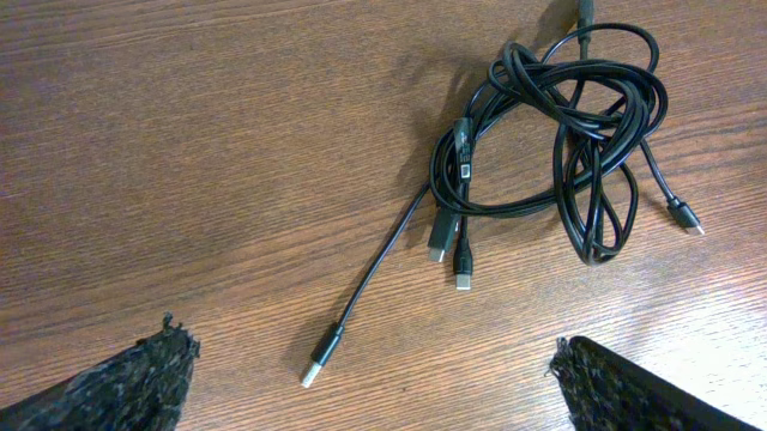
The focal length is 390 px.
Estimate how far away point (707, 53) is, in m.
0.25
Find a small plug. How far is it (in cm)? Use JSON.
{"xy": [680, 210], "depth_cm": 22.6}
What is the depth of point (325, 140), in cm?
23.2
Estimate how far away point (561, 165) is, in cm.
17.6
